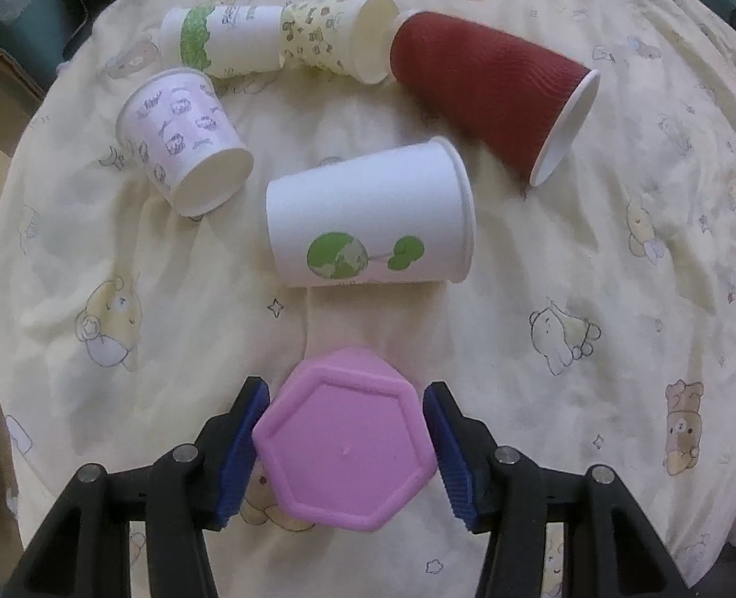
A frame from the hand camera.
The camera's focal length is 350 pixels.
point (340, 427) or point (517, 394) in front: point (340, 427)
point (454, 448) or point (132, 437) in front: point (454, 448)
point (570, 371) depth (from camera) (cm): 17.5
